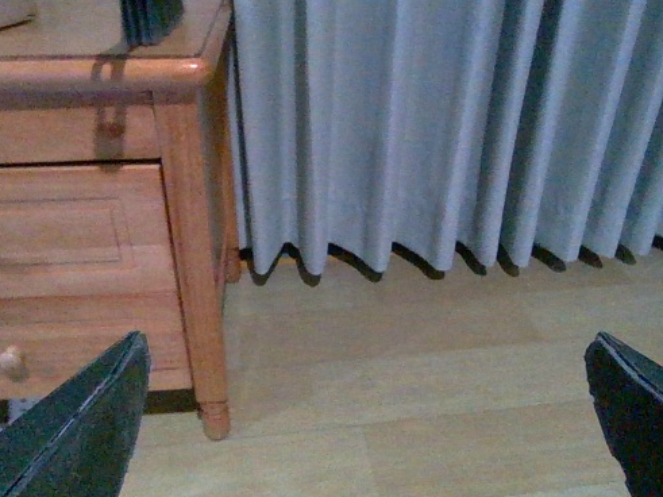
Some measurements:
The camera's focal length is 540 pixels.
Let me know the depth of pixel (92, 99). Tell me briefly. Roughly 45.0cm from the viewpoint.
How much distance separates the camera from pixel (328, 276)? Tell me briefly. Roughly 105.2cm from the viewpoint.
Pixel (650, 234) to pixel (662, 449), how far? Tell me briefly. Roughly 110.6cm in a straight line.
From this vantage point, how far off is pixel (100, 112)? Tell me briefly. Roughly 45.9cm.
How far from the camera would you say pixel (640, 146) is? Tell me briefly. Roughly 89.9cm from the viewpoint.
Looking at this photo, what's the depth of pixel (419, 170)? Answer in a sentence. It's roughly 93.0cm from the lens.
